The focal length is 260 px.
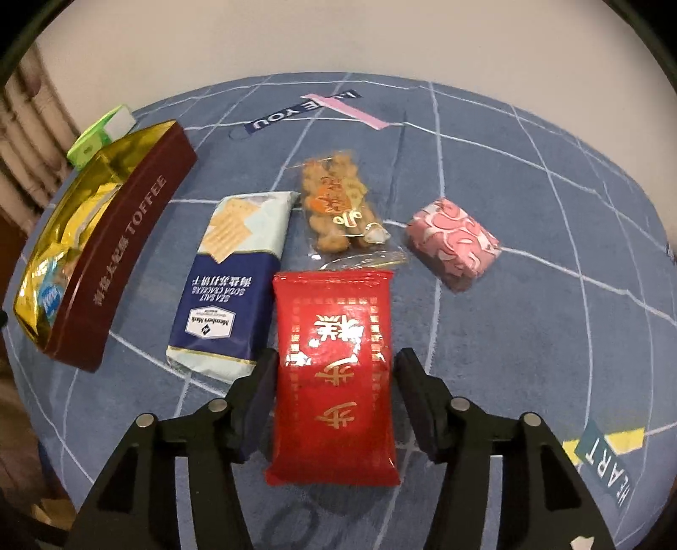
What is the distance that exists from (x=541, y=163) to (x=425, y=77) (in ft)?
0.68

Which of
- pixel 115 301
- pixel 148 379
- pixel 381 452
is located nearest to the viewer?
pixel 381 452

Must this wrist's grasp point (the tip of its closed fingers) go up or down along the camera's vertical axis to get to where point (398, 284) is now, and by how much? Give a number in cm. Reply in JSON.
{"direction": "up", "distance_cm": 3.8}

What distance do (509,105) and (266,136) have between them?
1.119 ft

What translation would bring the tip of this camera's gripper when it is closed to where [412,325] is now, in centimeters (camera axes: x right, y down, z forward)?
(3.8, -1.7, 0.2)

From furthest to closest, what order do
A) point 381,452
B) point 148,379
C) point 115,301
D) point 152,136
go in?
point 152,136, point 115,301, point 148,379, point 381,452

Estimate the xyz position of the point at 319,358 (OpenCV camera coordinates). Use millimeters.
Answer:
(-8, 30, 109)

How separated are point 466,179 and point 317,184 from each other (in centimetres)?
11.9

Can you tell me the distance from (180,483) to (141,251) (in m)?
0.17

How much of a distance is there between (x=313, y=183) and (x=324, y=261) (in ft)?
0.17

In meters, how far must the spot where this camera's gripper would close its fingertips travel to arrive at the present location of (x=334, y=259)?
0.06

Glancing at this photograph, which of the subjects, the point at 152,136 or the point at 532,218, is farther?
the point at 152,136

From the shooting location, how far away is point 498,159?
18.9 centimetres

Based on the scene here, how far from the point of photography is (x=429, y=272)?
0.14 metres

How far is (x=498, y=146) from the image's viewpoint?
0.20 m

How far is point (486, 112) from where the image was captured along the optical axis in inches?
9.07

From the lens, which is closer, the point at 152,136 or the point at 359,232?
the point at 359,232

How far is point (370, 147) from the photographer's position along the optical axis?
0.644 feet

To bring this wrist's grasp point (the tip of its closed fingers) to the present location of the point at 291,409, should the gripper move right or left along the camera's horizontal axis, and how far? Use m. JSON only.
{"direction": "left", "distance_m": 0.020}

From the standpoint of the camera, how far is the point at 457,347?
0.12 m

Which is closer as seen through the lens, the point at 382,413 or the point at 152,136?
the point at 382,413

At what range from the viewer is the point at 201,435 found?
0.06 m

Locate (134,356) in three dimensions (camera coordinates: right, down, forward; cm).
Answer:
(-13.6, 4.6, 13.2)

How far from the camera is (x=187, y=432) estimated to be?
0.06 metres

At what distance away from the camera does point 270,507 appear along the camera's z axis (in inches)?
3.68

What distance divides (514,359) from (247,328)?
144mm

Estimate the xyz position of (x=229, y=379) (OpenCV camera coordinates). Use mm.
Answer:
(-53, 45, 115)
